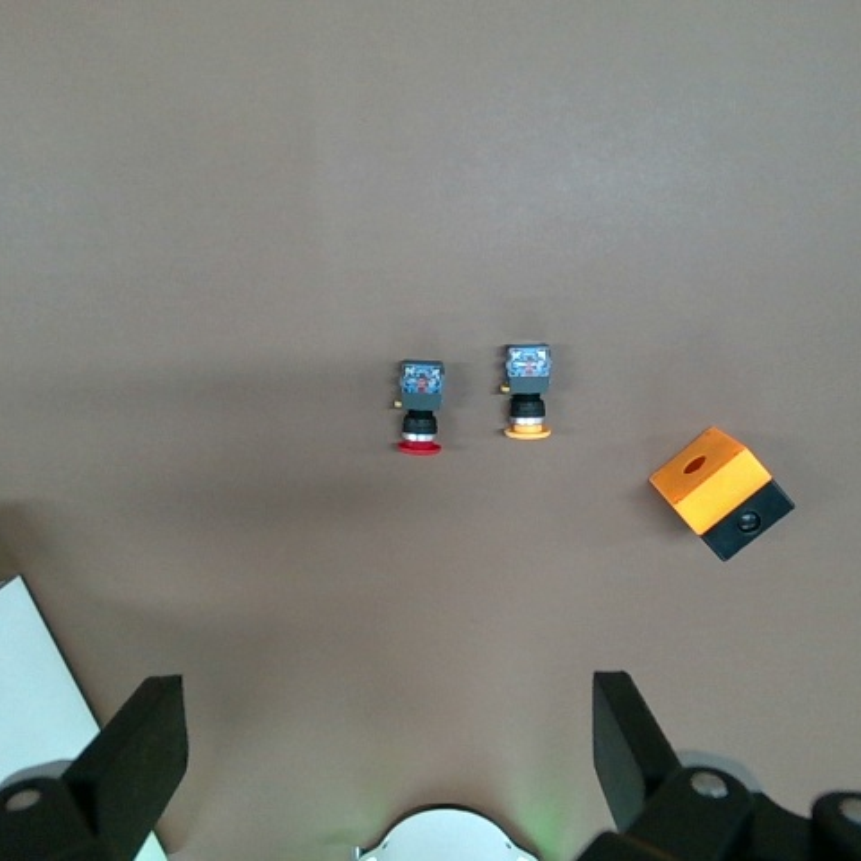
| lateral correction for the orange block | Right. |
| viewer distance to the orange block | 53.5 cm. |
